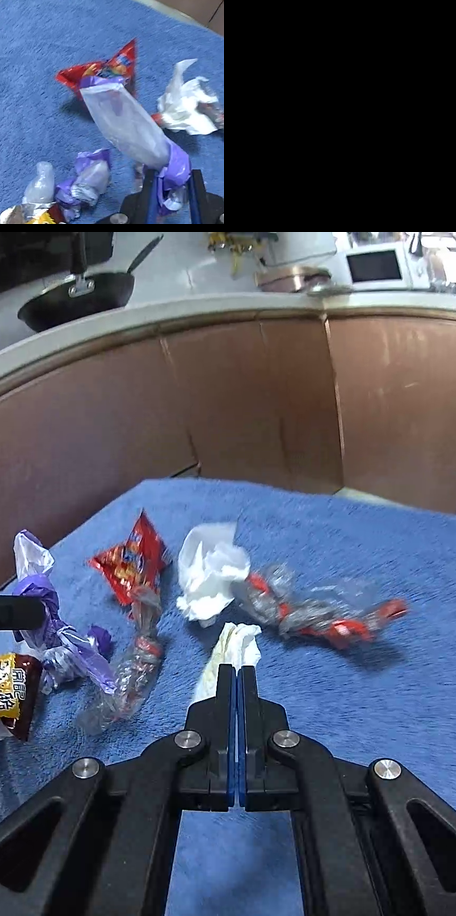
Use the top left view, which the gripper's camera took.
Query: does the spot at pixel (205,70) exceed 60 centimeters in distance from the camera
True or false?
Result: False
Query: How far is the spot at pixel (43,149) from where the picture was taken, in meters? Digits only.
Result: 0.225
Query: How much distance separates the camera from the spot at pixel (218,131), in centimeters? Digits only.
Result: 26.4
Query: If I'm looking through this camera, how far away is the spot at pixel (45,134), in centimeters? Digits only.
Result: 23.3
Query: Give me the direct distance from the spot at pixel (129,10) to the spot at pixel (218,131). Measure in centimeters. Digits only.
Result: 24.3
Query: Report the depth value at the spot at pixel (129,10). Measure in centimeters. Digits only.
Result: 35.5
